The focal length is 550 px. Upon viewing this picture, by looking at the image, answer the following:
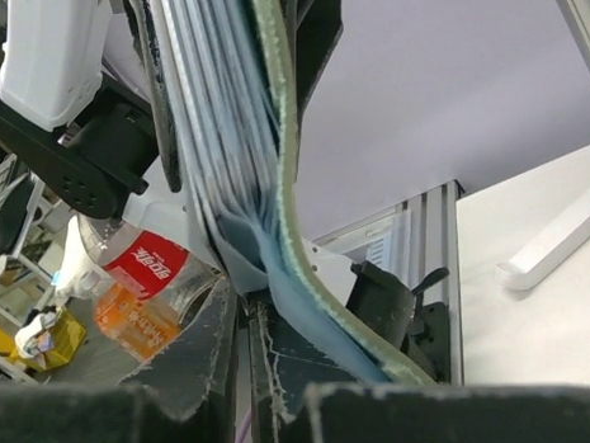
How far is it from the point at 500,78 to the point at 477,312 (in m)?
0.275

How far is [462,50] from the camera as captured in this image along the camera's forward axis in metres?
0.638

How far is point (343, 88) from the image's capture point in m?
0.696

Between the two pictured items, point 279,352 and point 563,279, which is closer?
point 279,352

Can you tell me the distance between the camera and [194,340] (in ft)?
0.317

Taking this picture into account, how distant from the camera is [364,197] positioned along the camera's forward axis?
0.804 meters

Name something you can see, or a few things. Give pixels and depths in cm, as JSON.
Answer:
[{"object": "card holder", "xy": [248, 111], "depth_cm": 11.3}]

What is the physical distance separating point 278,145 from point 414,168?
2.180 feet

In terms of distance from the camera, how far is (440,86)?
0.671 meters

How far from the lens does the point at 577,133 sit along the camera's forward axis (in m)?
0.679

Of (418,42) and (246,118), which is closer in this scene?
(246,118)

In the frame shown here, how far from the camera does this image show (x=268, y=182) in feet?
0.376

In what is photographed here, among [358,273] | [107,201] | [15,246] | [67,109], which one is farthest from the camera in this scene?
[15,246]

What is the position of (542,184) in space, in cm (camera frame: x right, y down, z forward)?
(27.6, -4.1, 63.9)

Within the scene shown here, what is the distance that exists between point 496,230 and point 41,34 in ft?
1.654

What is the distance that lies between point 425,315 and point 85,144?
38.7cm

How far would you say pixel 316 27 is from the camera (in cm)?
18.3

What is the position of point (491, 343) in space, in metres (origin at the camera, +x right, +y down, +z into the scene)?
(0.184, 0.115, 0.531)
